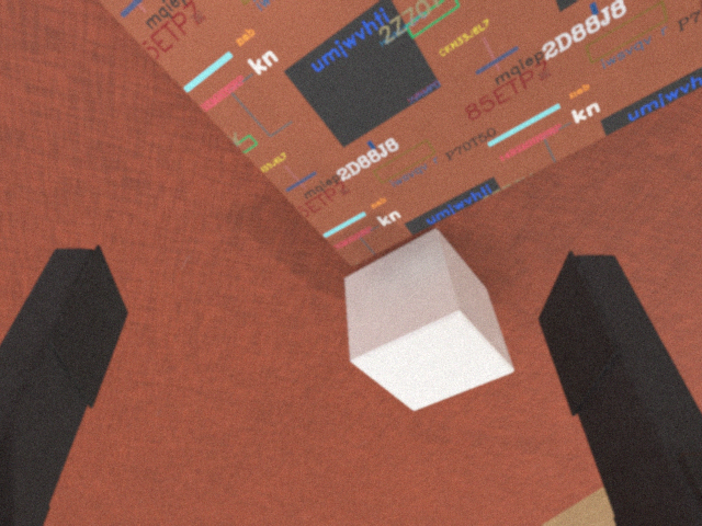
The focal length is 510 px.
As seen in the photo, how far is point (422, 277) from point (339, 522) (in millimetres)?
381

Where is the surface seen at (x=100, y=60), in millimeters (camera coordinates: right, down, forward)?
(-94, -76, 188)

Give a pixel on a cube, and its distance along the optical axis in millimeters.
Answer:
(423, 323), 222 millimeters

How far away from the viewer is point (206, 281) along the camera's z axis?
271 millimetres

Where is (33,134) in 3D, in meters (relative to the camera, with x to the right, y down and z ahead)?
(-0.132, -0.054, 0.206)

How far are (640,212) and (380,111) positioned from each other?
0.150 m

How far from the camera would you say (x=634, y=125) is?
0.222 m

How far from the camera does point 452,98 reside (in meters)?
0.185

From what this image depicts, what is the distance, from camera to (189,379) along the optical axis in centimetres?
33.3

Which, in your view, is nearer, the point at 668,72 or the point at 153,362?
the point at 668,72

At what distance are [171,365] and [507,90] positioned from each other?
25.2cm

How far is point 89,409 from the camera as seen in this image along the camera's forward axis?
352 millimetres

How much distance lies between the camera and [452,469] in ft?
1.458

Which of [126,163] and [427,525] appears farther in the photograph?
[427,525]

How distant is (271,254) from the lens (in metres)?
0.261

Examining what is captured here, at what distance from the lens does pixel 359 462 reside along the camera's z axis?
16.85 inches

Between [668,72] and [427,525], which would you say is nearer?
[668,72]

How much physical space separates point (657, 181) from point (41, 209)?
0.287 meters
